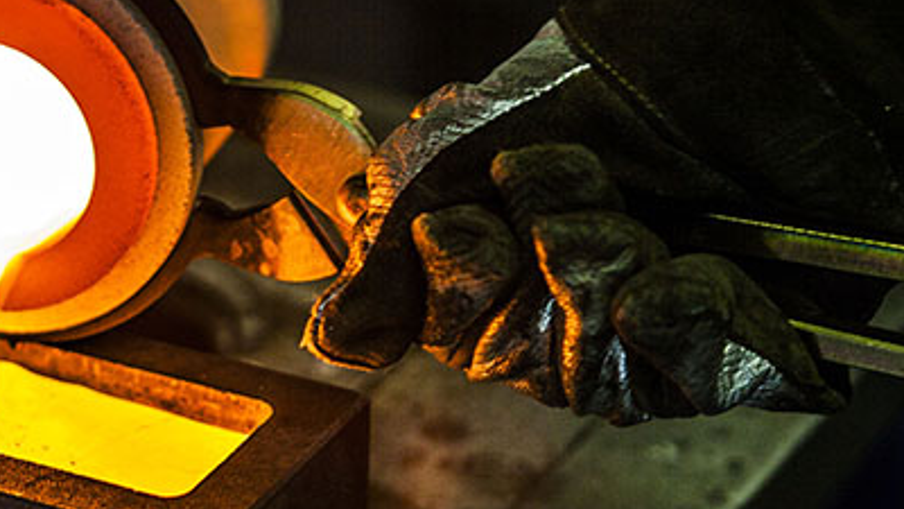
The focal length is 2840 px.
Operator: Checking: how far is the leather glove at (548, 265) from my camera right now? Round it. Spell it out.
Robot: sixty-one centimetres
